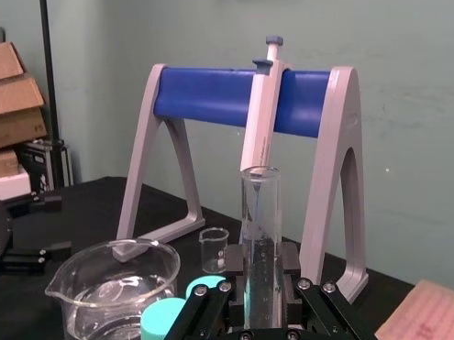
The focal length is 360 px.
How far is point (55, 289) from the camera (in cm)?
26.2
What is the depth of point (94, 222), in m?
0.647
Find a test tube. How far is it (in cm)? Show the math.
Pixel: (260, 241)
Endpoints: (243, 248), (279, 246)
Size in pixels = √((279 - 243)² + (248 - 246)²) = 36 px
Real size ≈ 1.6 cm
Depth = focal length · real size / size in pixels = 360 · 1.6 / 36 = 16.0 cm
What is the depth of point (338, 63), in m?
0.772
